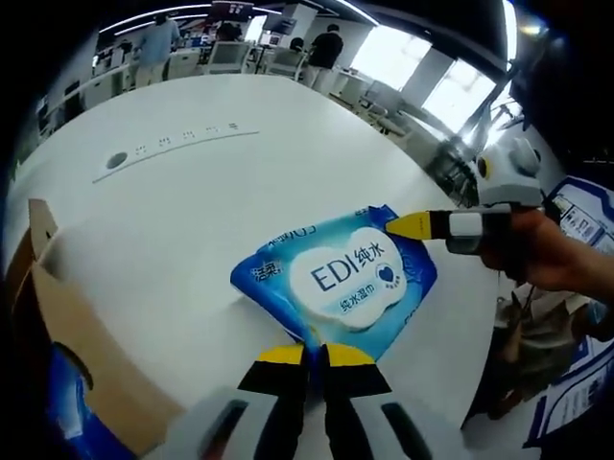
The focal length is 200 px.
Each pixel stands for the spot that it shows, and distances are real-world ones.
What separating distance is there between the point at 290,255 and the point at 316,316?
0.048 m

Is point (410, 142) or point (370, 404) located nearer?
point (370, 404)

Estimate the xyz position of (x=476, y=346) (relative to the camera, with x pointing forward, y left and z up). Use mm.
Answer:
(221, -258, -158)

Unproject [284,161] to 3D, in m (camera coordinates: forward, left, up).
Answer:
(0.276, 0.047, 0.129)

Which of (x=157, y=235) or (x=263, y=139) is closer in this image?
(x=157, y=235)

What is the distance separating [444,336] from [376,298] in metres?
0.157

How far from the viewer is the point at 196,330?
12.7 cm

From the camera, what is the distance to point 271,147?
28.6 centimetres

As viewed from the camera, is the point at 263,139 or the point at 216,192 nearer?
the point at 216,192

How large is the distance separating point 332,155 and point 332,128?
14.7cm

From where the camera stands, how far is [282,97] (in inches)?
18.29

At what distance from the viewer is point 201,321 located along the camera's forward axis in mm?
132

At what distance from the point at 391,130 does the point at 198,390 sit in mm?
2634

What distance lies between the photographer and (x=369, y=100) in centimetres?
300.5

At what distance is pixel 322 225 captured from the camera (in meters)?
0.170

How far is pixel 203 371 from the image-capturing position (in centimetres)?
11.2

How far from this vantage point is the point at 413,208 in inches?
13.66

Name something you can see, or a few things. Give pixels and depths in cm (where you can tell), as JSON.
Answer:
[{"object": "cardboard shoe box", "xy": [67, 326]}, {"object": "round socket", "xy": [116, 160]}, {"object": "big white table", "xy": [211, 192], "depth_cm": 20.0}]
